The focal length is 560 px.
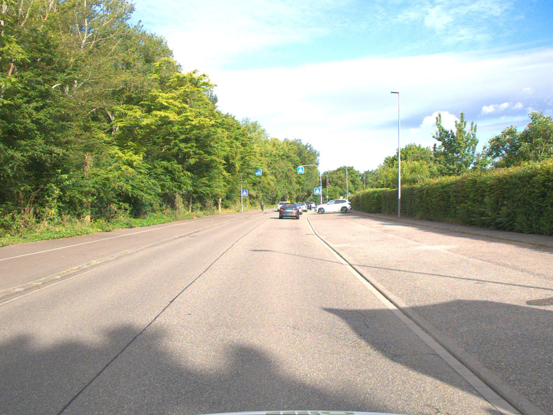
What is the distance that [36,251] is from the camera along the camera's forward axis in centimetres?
1830

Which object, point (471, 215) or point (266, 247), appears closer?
point (266, 247)

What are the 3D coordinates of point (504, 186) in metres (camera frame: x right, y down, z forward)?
(8.79, -0.75, 21.47)

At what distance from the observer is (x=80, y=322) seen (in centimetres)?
781

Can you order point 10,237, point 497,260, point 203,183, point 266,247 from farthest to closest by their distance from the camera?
point 203,183 → point 10,237 → point 266,247 → point 497,260

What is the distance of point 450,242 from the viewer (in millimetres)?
17908

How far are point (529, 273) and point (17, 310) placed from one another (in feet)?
30.2

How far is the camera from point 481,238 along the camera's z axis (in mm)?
18589

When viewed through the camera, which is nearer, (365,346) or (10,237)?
(365,346)

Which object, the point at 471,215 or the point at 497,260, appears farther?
the point at 471,215

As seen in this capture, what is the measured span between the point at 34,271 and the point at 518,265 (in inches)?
435

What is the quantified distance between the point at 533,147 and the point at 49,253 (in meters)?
18.7

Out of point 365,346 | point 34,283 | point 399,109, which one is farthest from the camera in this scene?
point 399,109

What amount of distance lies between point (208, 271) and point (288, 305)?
15.3 ft

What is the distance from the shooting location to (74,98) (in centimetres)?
2534

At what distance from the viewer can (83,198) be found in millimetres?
28738

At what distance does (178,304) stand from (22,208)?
704 inches

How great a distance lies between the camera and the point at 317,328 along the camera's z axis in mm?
7066

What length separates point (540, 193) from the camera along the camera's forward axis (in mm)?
18597

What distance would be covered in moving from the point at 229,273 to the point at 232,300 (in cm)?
333

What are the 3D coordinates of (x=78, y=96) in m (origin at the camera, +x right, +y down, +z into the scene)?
(-8.71, -4.66, 24.64)

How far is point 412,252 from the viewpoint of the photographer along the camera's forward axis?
1548cm

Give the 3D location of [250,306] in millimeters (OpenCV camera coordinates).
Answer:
(-390, 1426, 8481)
